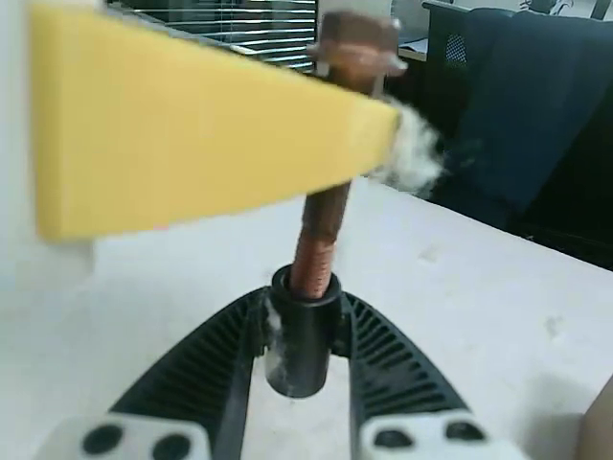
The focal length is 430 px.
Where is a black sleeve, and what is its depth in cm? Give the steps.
Pixel: (303, 338)
Endpoints: (264, 326), (335, 340)
Apparent size = √((335 - 264)² + (340 - 326)²) = 72 px
Real size ≈ 2.1 cm
Distance = focal length · real size / apparent size = 430 · 2.1 / 72 = 12.5 cm
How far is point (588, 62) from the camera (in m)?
0.411
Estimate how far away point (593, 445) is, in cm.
21.7
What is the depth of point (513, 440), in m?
0.241
